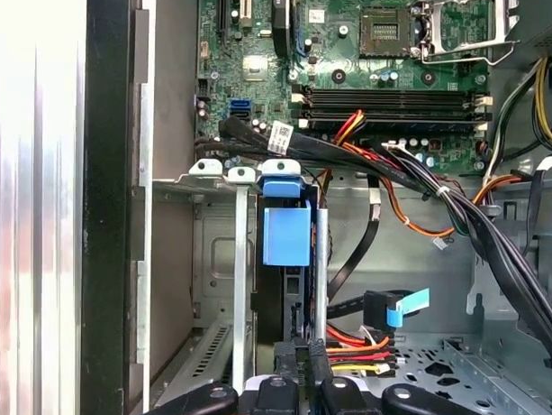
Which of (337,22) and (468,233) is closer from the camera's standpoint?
(468,233)

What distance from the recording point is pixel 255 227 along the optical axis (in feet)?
0.557

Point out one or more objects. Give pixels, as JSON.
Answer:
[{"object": "blue plug", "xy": [402, 305]}]

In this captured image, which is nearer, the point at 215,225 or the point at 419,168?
the point at 419,168

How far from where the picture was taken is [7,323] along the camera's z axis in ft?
1.076

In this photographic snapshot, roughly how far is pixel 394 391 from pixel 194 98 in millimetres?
261

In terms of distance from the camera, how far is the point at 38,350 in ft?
1.073

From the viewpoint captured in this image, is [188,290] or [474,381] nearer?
[474,381]

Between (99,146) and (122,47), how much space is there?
0.138ft

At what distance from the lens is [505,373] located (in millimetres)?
259

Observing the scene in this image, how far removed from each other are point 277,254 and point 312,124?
15.0 centimetres

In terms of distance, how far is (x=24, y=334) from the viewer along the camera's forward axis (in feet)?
1.075

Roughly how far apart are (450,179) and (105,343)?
0.280m

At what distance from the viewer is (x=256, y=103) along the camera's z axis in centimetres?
30.3

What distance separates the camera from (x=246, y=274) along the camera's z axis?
16.6 cm

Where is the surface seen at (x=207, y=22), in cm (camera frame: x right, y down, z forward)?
(-5.9, -15.8, 30.6)

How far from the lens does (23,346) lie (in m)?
0.328

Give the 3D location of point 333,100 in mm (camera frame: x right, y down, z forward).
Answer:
(47, -87, 293)
